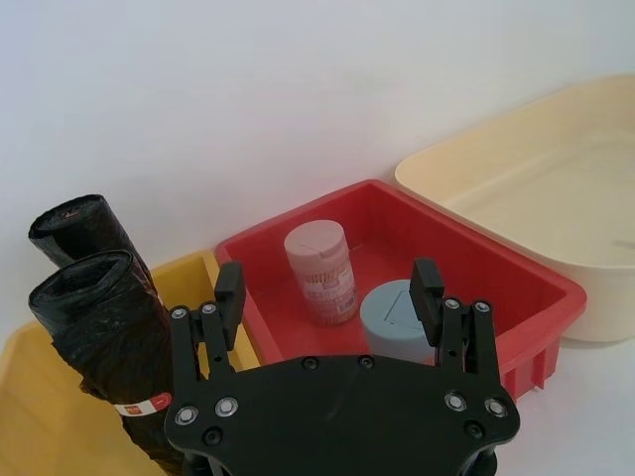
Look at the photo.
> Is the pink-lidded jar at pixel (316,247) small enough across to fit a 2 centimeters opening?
no
